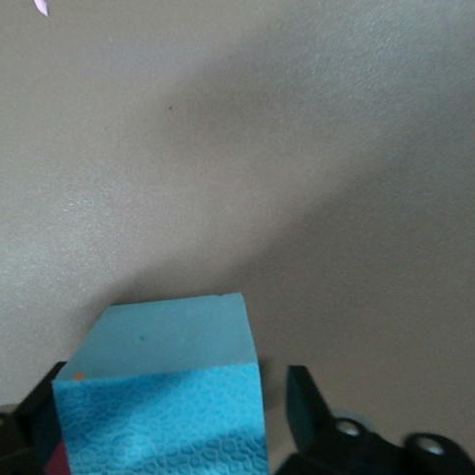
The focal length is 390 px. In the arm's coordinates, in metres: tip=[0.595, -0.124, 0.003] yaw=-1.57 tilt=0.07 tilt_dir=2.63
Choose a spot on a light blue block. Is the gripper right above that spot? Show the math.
Light blue block: at (166, 401)
Going straight down, the gripper lands at: (183, 376)
Offset right in the picture ≈ 0.001 m
Offset up in the picture ≈ 0.026 m, after correcting for the viewing angle (in raw pixels, the point is below the landing spot)
Picture right, in the arm's axes = (cos(yaw), sin(yaw)) = (cos(-1.57), sin(-1.57)) = (0.001, -1.000)
Picture up, in the arm's axes = (-sin(yaw), cos(yaw)) = (1.000, 0.001)
Move = offset right · picture right + offset up · picture up = 0.001 · (0.001, -1.000) + 0.026 · (1.000, 0.001) = (0.026, -0.001) m
Goal = tip + move = (0.595, -0.124) + (0.026, -0.001) = (0.621, -0.125) m
Length of the move = √(0.026² + (-0.001)²) = 0.026 m
Lined up (within 0.02 m)? 0.026 ≥ 0.02, so no
